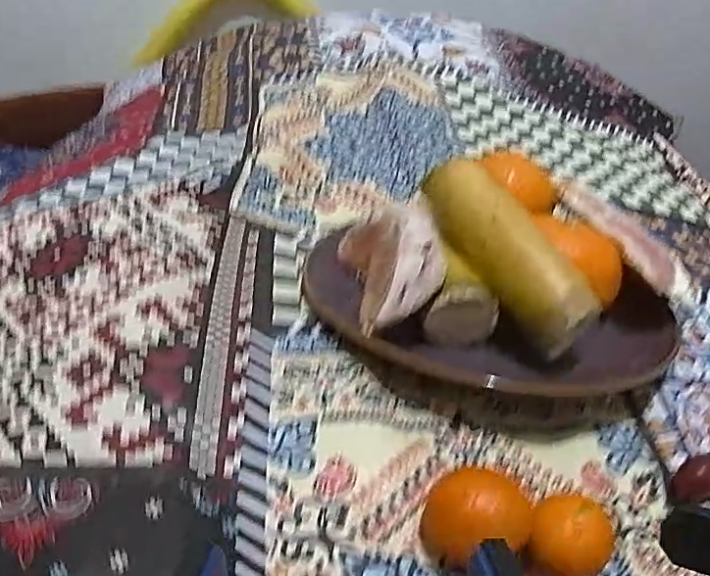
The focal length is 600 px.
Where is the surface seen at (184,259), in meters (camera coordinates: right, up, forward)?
(-0.084, 0.016, 0.293)

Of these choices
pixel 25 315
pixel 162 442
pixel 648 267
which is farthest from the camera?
pixel 648 267

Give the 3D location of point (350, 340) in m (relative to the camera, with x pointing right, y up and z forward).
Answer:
(-0.002, -0.023, 0.263)

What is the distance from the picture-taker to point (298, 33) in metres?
0.597

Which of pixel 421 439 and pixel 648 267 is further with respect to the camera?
pixel 648 267

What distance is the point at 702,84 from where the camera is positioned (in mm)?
1568

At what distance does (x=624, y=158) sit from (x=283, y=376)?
0.403 meters

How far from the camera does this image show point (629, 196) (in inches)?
17.52

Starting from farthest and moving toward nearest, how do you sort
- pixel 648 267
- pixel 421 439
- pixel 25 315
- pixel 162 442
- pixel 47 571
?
pixel 648 267
pixel 25 315
pixel 421 439
pixel 162 442
pixel 47 571

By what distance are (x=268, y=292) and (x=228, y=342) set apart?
0.152ft

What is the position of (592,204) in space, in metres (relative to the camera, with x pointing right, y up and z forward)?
(0.135, 0.052, 0.327)

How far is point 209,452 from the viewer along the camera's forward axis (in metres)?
0.209

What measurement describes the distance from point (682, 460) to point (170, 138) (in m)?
0.438

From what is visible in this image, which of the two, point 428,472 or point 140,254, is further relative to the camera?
point 140,254

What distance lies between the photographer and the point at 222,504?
0.629 ft

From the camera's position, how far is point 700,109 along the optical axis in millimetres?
1628

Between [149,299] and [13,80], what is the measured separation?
1.410 meters

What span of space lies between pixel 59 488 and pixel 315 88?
41.8cm

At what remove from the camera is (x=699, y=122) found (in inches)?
65.35

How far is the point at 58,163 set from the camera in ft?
1.605

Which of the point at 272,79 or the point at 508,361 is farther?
the point at 272,79

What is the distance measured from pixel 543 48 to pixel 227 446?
0.635m

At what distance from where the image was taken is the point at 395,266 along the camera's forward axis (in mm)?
245
